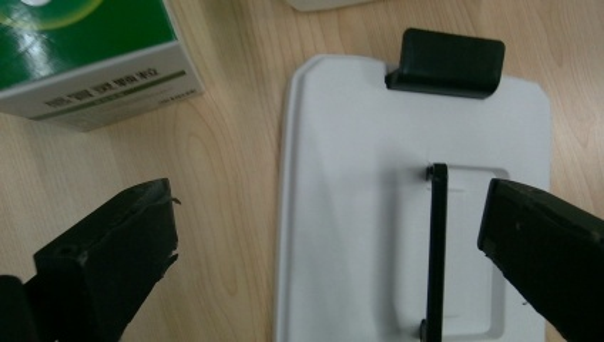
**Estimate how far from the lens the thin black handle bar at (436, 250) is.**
The camera is 150 millimeters from the thin black handle bar at (436, 250).

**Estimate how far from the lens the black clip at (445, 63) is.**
The camera is 174 millimeters from the black clip at (445, 63).

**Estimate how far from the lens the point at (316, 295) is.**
The camera is 177 millimeters from the point at (316, 295).

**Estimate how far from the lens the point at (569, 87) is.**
The camera is 241 millimeters from the point at (569, 87).

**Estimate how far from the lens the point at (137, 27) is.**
The camera is 115 millimeters from the point at (137, 27).

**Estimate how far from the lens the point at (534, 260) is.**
The camera is 70 millimeters from the point at (534, 260).

